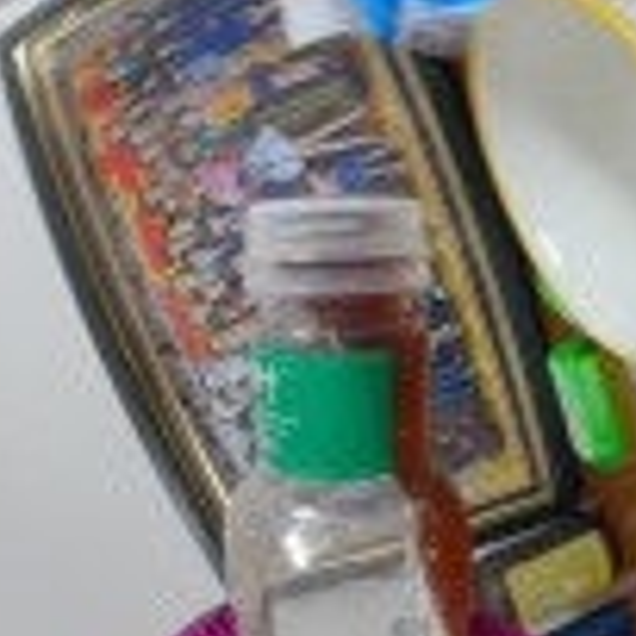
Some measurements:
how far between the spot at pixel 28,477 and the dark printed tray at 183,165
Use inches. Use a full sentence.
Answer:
distance from the spot at pixel 28,477 to the dark printed tray at 183,165 is roughly 12.7 in
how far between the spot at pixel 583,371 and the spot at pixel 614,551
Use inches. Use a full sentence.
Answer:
distance from the spot at pixel 583,371 to the spot at pixel 614,551 is roughly 5.7 in
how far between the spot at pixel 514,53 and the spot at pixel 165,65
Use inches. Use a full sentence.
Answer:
distance from the spot at pixel 514,53 to the spot at pixel 165,65 is roughly 11.3 in
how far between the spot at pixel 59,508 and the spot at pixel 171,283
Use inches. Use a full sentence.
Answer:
distance from the spot at pixel 59,508 to the spot at pixel 171,283 is roughly 10.3 in
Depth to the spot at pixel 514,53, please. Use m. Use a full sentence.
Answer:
From the lens, the spot at pixel 514,53 is about 0.103 m away.
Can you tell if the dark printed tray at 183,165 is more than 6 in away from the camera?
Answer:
Yes
